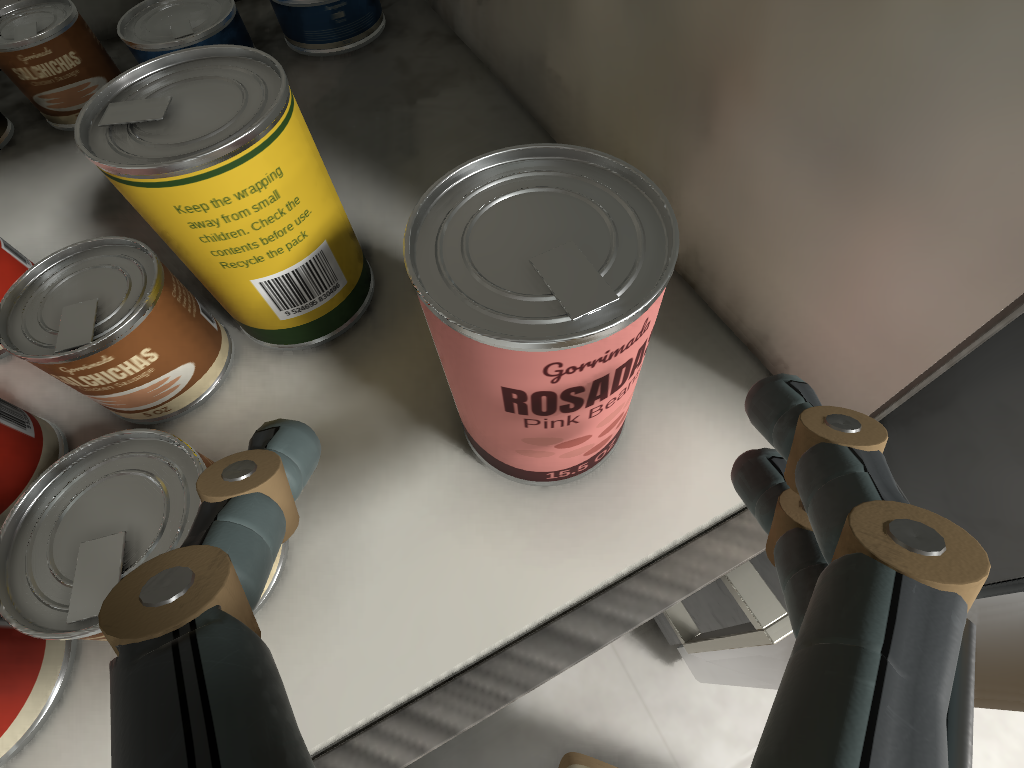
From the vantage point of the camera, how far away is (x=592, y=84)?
26.6 cm

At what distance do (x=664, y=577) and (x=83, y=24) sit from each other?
515 millimetres

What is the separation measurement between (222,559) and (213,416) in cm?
19.5

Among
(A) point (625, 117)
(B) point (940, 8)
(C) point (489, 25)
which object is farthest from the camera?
(C) point (489, 25)

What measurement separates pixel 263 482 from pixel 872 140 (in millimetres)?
188

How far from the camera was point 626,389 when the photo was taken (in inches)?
6.58

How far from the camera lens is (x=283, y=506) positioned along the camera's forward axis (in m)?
0.10

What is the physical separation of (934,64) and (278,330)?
25.8 centimetres

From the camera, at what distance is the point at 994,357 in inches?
8.38

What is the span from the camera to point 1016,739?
0.87 meters

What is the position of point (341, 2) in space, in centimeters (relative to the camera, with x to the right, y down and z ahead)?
(-12.9, -28.9, 37.8)

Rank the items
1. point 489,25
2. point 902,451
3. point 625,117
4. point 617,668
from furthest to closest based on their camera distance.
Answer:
1. point 617,668
2. point 489,25
3. point 902,451
4. point 625,117

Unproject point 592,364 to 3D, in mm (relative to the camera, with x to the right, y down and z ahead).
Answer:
(22, -5, 134)

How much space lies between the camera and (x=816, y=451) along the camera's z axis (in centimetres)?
8.5

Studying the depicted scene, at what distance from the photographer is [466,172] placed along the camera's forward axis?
0.16 meters

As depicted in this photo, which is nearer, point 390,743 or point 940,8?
point 940,8

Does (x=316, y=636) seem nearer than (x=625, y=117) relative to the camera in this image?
Yes

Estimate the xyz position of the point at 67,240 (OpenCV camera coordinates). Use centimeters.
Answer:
(-28.0, -9.0, 31.4)

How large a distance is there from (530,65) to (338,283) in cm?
19.8

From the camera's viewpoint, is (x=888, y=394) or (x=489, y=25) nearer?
(x=888, y=394)

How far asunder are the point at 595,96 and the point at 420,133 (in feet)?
0.44

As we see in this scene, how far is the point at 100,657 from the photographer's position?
0.19 metres

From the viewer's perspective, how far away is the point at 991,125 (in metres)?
0.12
